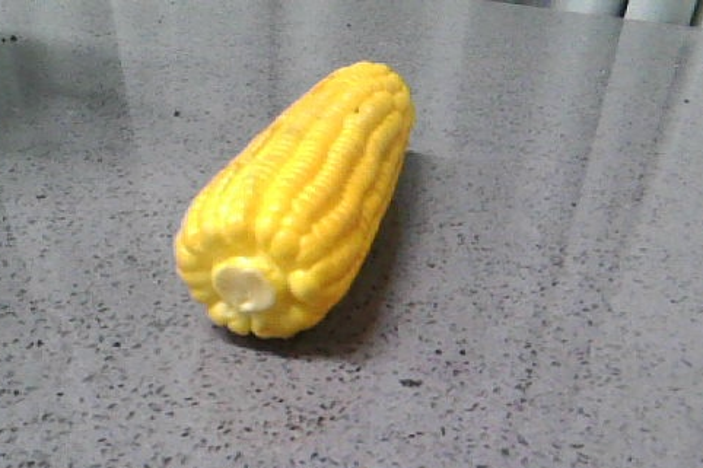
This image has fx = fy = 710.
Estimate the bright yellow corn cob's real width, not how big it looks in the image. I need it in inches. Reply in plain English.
Somewhere near 2.0 in.
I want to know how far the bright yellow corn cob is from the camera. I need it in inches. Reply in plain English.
Looks like 7.8 in.
